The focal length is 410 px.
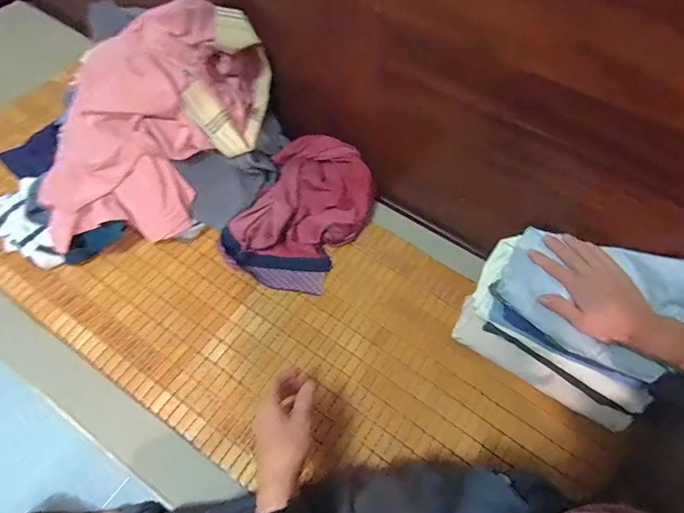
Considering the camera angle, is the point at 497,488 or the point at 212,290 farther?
the point at 212,290

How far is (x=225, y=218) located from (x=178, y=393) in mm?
300

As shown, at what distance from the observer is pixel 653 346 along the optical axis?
1.585 ft

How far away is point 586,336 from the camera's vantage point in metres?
0.524

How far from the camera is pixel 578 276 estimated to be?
21.86 inches

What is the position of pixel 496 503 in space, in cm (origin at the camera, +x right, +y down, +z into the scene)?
(15.4, 24.8, 39.3)

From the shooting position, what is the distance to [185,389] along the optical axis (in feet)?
1.916

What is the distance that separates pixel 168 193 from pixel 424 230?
45.5cm

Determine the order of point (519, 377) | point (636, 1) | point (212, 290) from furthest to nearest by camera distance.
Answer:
point (212, 290) → point (519, 377) → point (636, 1)

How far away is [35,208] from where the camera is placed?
0.669 meters

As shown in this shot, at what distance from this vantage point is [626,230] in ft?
1.826

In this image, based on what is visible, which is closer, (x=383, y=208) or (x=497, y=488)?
(x=497, y=488)

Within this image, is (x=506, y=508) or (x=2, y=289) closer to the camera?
(x=506, y=508)

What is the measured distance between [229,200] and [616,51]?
57.0 centimetres

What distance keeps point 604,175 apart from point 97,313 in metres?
0.752

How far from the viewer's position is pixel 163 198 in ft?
2.209

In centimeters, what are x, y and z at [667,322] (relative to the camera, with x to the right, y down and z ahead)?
(40.0, 8.2, 49.0)

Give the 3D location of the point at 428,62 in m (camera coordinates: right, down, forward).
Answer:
(0.112, -0.249, 0.537)

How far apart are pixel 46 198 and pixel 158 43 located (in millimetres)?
298

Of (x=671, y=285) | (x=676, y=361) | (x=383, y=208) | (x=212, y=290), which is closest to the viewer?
(x=676, y=361)

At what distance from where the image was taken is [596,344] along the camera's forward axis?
0.519 meters

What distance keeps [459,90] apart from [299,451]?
480 millimetres

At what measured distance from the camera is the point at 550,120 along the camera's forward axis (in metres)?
0.502
